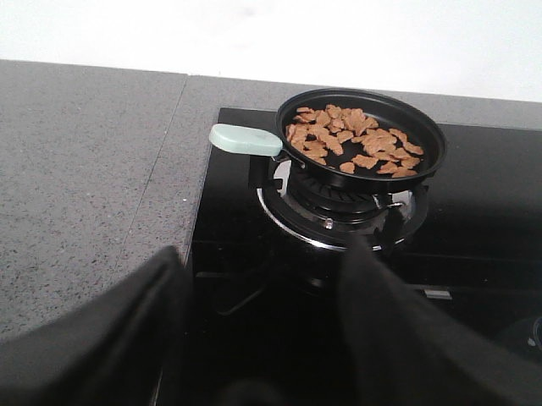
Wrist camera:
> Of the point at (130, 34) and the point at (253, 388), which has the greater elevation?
The point at (130, 34)
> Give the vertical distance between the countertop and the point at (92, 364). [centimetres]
Around 22.7 centimetres
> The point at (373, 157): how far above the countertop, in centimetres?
Around 7.1 centimetres
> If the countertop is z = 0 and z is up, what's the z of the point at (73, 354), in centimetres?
Around 23.1 centimetres
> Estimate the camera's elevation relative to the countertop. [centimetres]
Around 29.7 centimetres
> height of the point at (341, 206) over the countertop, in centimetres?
Around 3.3 centimetres
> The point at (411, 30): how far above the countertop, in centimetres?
Around 9.3 centimetres
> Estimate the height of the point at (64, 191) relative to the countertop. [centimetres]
Around 0.0 centimetres
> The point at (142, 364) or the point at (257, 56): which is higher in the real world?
The point at (142, 364)
